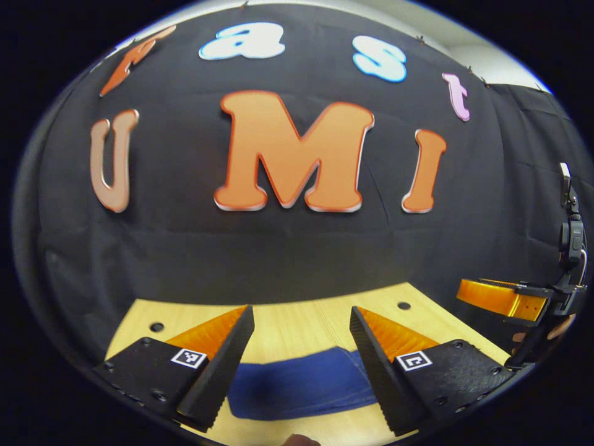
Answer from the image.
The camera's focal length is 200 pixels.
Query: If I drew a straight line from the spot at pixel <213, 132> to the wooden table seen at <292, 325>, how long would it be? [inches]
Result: Roughly 26.1 in.
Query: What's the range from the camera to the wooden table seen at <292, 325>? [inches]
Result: 22.2 in from the camera.
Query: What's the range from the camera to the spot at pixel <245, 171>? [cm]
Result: Close to 43.7 cm.
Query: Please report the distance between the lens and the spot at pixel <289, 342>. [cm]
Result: That's 48.8 cm.
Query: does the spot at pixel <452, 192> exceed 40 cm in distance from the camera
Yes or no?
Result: yes
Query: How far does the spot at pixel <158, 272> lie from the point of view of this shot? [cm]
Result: The camera is 49.6 cm from the spot at pixel <158, 272>.
